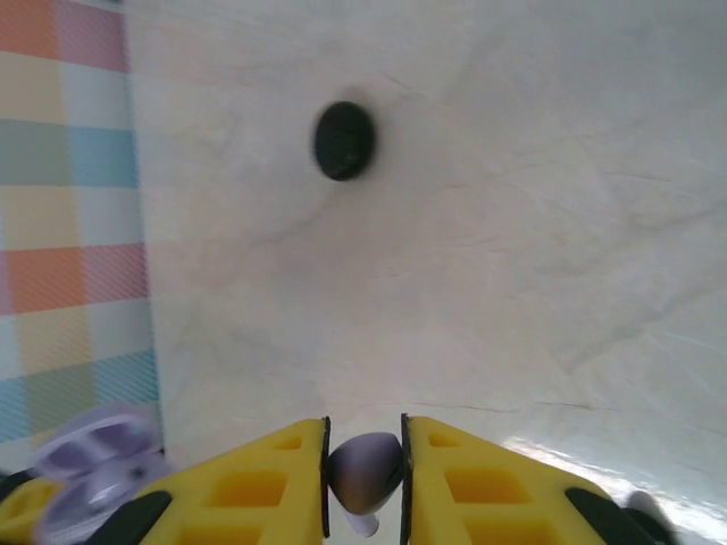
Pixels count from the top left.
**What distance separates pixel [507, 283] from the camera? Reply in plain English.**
From where the picture was taken, pixel [507, 283] is about 22 centimetres away.

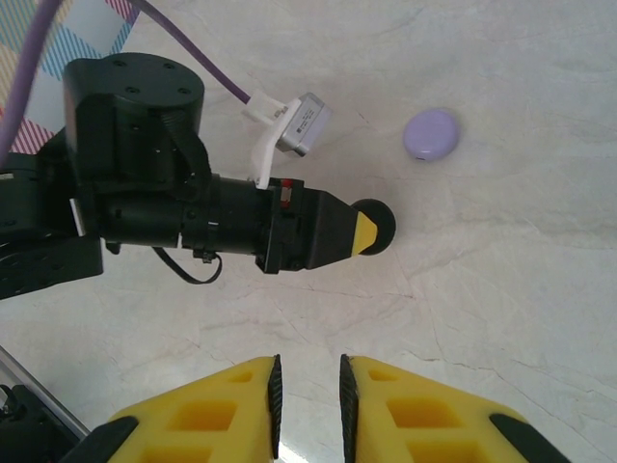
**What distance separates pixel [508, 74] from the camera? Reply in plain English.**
From where the picture was taken, pixel [508, 74] is about 35 centimetres away.

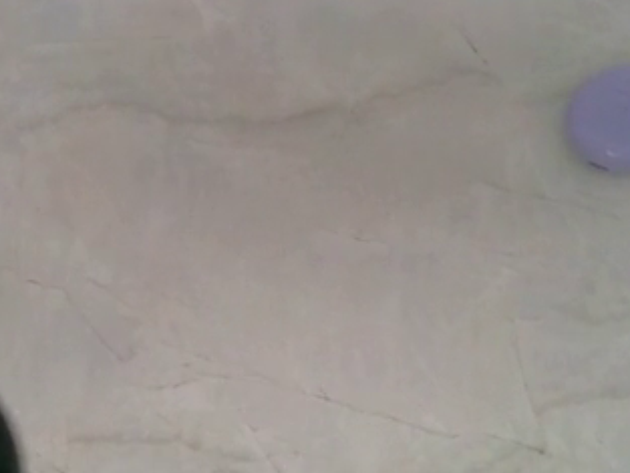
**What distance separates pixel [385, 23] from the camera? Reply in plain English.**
From where the picture was taken, pixel [385, 23] is about 44 centimetres away.

